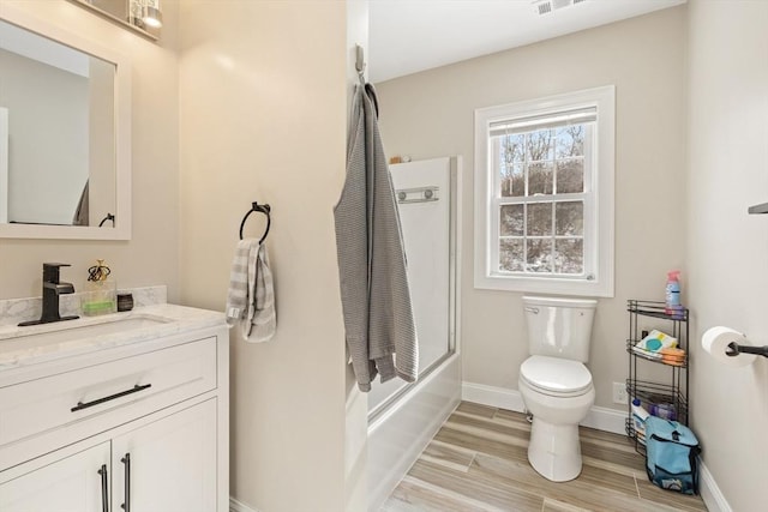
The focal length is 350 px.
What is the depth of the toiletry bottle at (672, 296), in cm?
190.7
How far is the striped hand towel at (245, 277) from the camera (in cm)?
128.8
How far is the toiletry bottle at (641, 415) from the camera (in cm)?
194.9
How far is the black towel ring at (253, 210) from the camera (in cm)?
135.8
